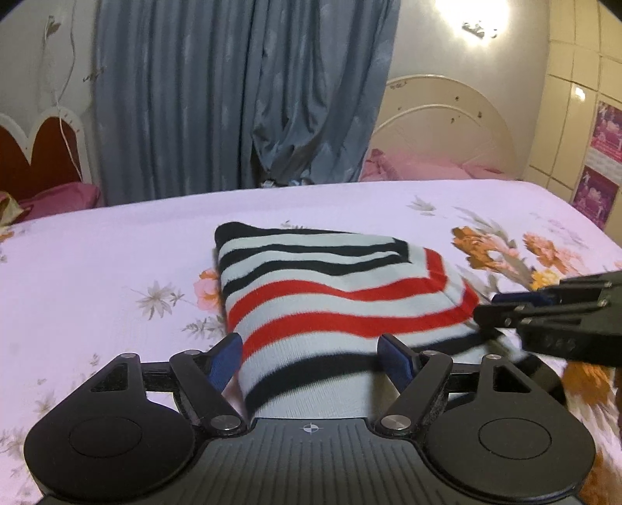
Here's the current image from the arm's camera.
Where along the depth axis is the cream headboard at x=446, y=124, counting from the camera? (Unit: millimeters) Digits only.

1569

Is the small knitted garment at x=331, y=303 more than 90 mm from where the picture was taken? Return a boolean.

True

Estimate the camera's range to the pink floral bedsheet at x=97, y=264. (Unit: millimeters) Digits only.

272

